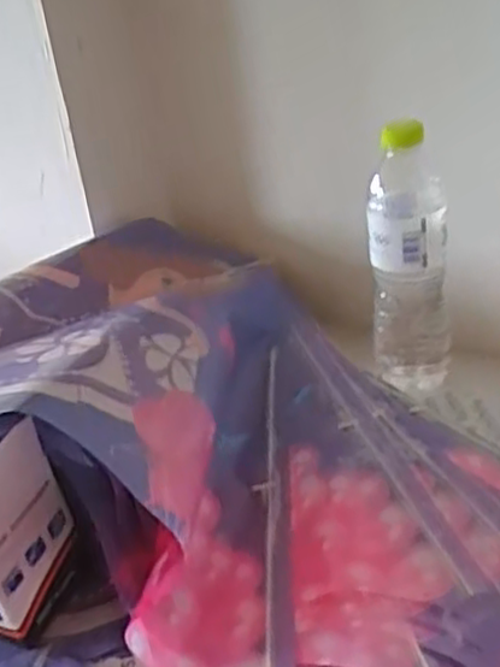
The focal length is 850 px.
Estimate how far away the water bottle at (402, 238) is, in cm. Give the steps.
Opposite edges: (401, 119), (416, 391)
Real span: about 22.2 cm
Apparent span = sqrt((416 - 401)^2 + (391 - 119)^2) = 272 px
Distance from the camera = focal length * real span / apparent span = 850 * 22.2 / 272 = 69.4 cm
